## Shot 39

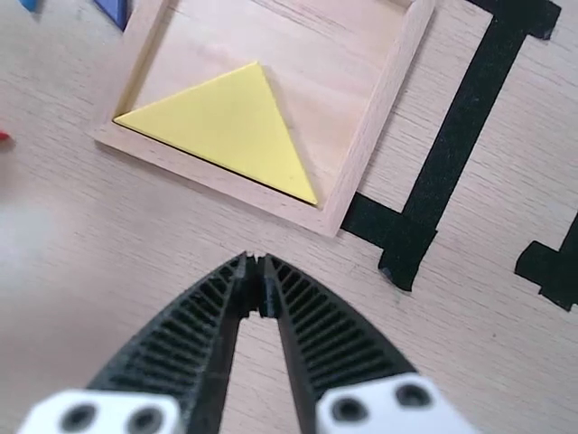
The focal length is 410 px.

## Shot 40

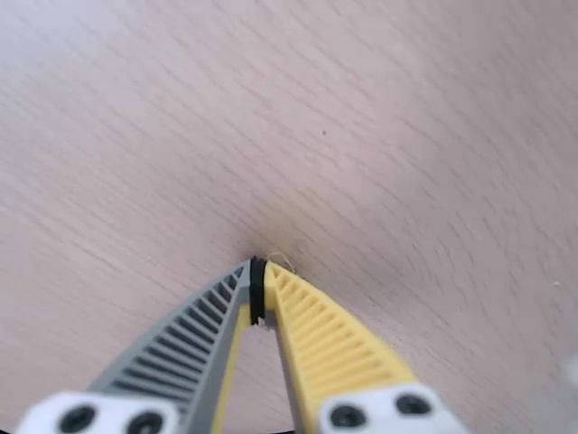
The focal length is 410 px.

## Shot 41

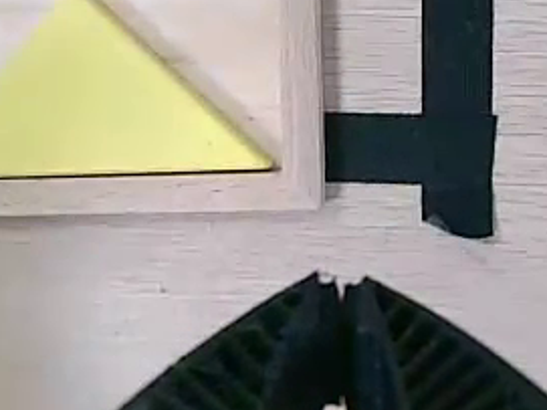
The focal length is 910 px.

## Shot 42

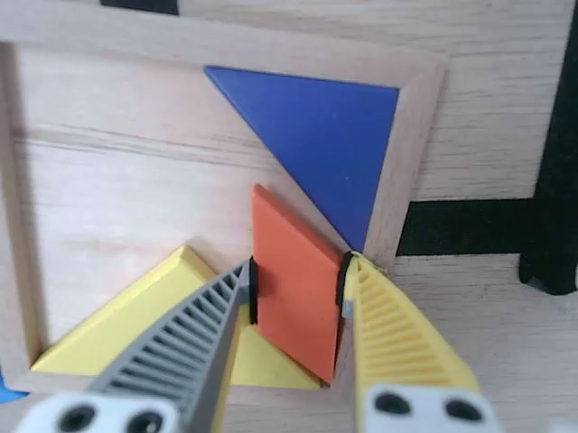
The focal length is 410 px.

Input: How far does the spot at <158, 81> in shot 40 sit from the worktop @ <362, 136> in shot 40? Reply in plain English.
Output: The segment joining the worktop @ <362, 136> in shot 40 and the spot at <158, 81> in shot 40 has a length of 1.9 inches.
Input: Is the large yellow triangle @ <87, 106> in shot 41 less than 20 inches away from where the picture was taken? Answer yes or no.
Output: yes
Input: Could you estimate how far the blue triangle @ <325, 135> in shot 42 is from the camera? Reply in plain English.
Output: The distance from the camera to the blue triangle @ <325, 135> in shot 42 is 4.4 inches.
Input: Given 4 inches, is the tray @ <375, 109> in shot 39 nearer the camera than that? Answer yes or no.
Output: no
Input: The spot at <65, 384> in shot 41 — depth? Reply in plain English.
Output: The depth of the spot at <65, 384> in shot 41 is 10.6 inches.
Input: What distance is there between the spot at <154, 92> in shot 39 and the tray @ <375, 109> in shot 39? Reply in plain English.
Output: In the real scene, the spot at <154, 92> in shot 39 and the tray @ <375, 109> in shot 39 are separated by 4.0 inches, point to point.
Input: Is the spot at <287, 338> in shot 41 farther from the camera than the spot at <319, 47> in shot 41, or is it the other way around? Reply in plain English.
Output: Ranking the spot at <287, 338> in shot 41 and the spot at <319, 47> in shot 41 by depth, the farther comes out as the spot at <319, 47> in shot 41.
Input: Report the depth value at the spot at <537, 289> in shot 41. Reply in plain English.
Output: From where the picture was taken, the spot at <537, 289> in shot 41 is about 9.5 inches away.
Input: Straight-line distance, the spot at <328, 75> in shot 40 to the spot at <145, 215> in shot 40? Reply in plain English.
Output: distance from the spot at <328, 75> in shot 40 to the spot at <145, 215> in shot 40 is roughly 2.3 inches
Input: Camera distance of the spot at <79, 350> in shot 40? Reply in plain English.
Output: The z-distance from the camera to the spot at <79, 350> in shot 40 is 5.4 inches.
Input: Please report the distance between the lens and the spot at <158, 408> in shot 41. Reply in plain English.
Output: Along the camera's viewing axis, the spot at <158, 408> in shot 41 is 4.2 inches out.
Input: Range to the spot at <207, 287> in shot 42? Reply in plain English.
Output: The camera depth at the spot at <207, 287> in shot 42 is 4.3 inches.
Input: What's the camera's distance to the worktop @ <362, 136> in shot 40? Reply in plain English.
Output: Relative to the camera, the worktop @ <362, 136> in shot 40 sits at a depth of 3.9 inches.
